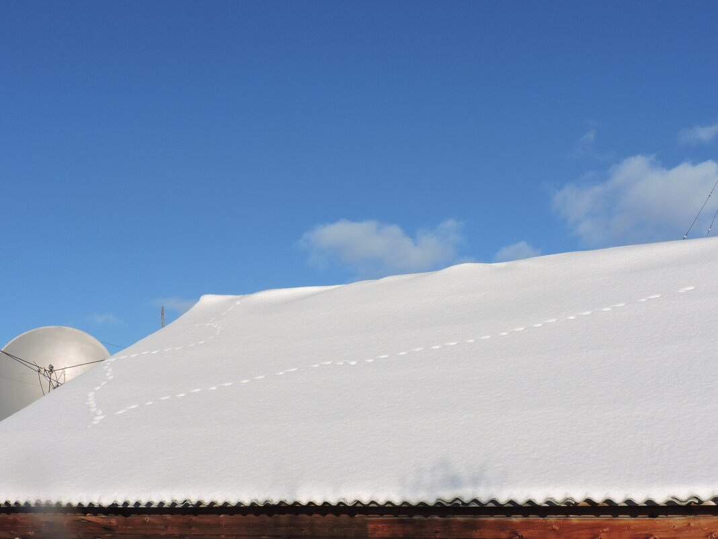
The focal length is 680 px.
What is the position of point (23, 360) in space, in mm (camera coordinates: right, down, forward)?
(-9300, 2513, 18719)

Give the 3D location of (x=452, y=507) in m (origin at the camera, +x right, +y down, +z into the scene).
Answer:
(0.61, 1.57, 4.46)

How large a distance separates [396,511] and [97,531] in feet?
8.59

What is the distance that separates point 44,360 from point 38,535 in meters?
14.6

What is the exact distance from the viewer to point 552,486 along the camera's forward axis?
417 centimetres

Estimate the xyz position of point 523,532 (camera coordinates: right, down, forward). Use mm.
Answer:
(1087, 1738, 4469)

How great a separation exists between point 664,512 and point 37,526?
498cm

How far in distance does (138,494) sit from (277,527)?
112cm

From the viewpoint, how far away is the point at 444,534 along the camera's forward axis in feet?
15.2

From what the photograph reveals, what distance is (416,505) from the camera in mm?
4465

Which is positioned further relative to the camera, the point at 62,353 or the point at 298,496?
the point at 62,353

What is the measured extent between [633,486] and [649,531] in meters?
0.46

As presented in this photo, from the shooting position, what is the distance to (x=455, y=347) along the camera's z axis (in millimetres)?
6824

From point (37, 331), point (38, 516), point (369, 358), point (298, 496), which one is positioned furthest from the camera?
point (37, 331)

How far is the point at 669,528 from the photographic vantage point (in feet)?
13.7

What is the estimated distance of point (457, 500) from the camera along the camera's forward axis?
172 inches

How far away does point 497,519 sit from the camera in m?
4.53

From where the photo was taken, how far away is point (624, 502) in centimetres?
398

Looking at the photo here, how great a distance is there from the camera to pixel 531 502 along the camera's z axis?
165 inches

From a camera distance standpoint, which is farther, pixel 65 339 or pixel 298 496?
pixel 65 339

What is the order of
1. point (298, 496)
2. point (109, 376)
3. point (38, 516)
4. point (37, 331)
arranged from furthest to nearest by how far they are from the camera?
point (37, 331), point (109, 376), point (38, 516), point (298, 496)

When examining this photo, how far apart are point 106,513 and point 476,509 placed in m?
3.06

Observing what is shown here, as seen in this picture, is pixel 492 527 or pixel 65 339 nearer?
pixel 492 527
